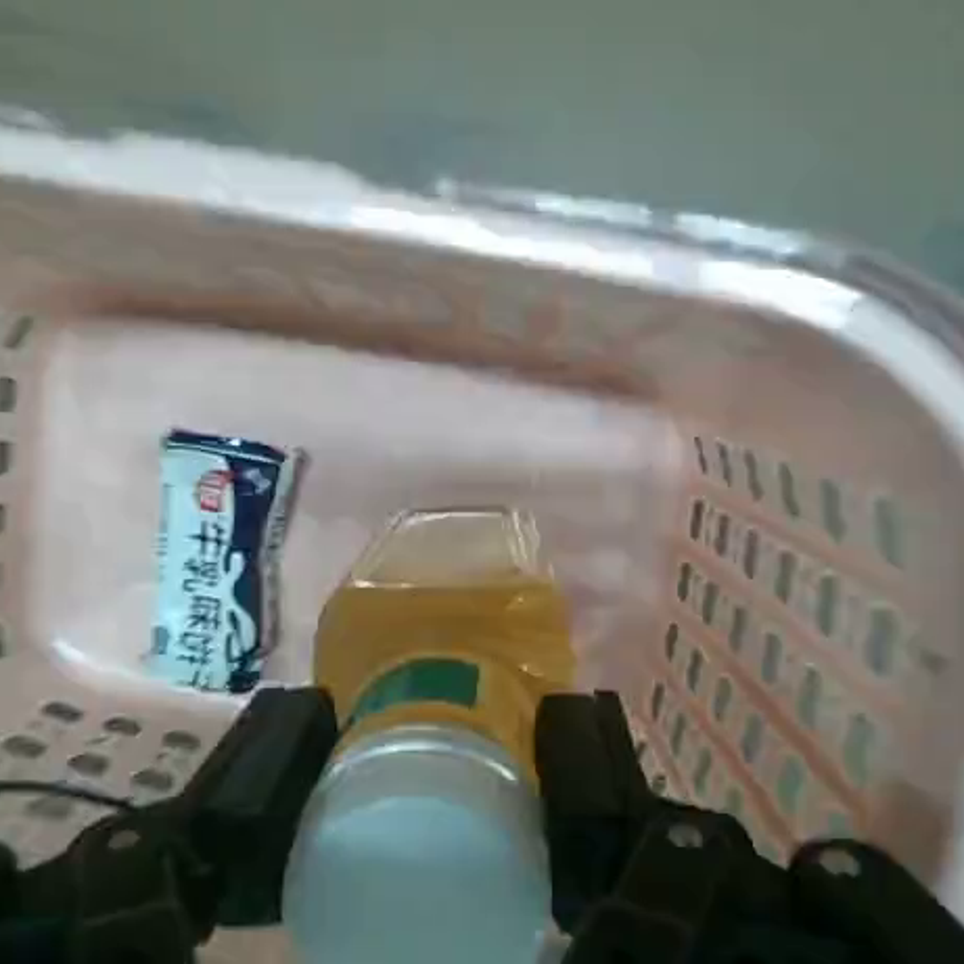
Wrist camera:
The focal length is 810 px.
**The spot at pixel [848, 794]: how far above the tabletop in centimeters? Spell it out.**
fourteen centimetres

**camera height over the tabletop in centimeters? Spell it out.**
thirty centimetres

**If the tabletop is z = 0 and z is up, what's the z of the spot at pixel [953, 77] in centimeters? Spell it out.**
zero centimetres

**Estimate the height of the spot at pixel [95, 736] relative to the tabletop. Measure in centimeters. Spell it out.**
three centimetres

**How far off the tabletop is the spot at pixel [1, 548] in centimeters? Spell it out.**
two centimetres

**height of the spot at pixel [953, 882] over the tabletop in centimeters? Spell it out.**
seventeen centimetres

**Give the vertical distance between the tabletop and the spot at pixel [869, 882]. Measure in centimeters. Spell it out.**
twenty-one centimetres

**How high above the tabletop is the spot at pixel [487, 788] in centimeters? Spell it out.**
nineteen centimetres

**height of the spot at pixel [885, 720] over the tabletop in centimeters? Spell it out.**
fifteen centimetres

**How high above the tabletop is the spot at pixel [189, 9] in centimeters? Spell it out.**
zero centimetres

